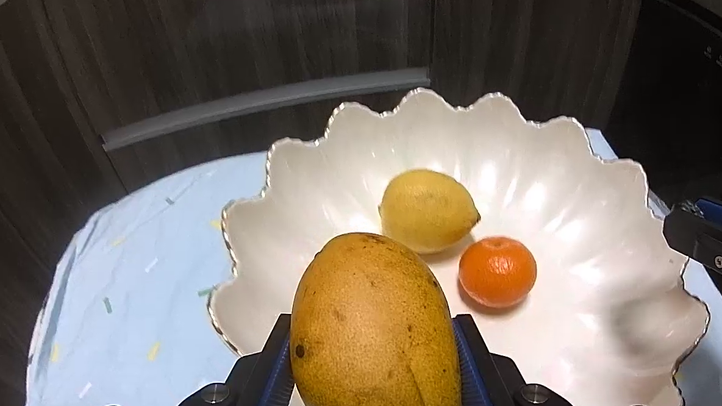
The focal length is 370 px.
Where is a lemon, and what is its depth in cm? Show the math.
Position in the image: (428, 210)
Opposite edges: (386, 188), (469, 235)
Apparent span = √((469 - 386)² + (235 - 188)²) = 95 px
Real span ≈ 6.0 cm
Distance = focal length × real span / apparent span = 370 × 6.0 / 95 = 23.4 cm
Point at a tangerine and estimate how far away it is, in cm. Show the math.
Position in the image: (497, 270)
Opposite edges: (497, 236), (497, 311)
Apparent span = 311 - 236 = 75 px
Real span ≈ 4.4 cm
Distance = focal length × real span / apparent span = 370 × 4.4 / 75 = 21.7 cm
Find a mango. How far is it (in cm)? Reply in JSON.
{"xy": [375, 350], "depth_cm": 9.0}
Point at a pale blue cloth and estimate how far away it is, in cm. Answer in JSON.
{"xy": [134, 252], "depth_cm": 26.9}
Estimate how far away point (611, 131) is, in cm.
66.2
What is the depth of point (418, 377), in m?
0.089
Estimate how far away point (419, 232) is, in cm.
22.6
